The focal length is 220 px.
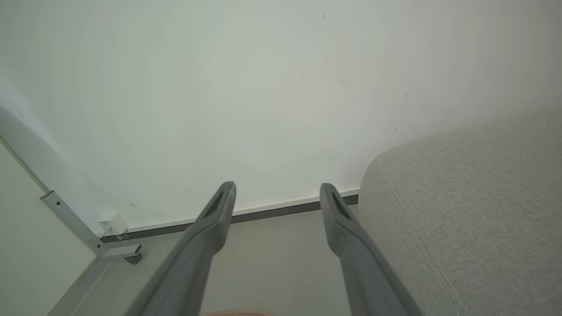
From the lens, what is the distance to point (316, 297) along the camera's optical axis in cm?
55.4

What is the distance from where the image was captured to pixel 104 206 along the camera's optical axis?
91.6cm

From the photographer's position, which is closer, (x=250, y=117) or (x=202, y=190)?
(x=250, y=117)

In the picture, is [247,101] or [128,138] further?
[128,138]

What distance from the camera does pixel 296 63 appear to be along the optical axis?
1.874 ft

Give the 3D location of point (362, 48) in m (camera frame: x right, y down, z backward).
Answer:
(0.213, -0.323, -0.540)

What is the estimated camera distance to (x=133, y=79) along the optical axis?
0.626m

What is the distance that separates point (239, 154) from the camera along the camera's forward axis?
0.730 metres

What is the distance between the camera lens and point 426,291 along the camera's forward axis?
23.0cm

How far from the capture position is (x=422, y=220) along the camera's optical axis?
277mm

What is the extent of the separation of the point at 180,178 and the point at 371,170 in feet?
2.210

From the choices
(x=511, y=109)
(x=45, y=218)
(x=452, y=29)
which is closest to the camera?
(x=452, y=29)

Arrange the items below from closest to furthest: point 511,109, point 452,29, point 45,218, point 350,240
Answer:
1. point 350,240
2. point 452,29
3. point 511,109
4. point 45,218

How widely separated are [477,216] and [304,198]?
1.918 ft

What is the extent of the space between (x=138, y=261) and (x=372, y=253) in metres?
1.048

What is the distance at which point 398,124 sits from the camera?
63.6cm

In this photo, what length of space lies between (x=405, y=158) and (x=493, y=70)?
451mm

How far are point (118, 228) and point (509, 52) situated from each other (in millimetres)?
1474

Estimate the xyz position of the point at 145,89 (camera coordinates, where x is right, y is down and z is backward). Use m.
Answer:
(-0.405, -0.258, -0.638)

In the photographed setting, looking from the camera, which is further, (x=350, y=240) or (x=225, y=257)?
(x=225, y=257)

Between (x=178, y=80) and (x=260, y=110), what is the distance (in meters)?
0.251

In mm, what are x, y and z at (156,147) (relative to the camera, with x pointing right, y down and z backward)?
(-430, -95, -740)

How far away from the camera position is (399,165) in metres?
0.374
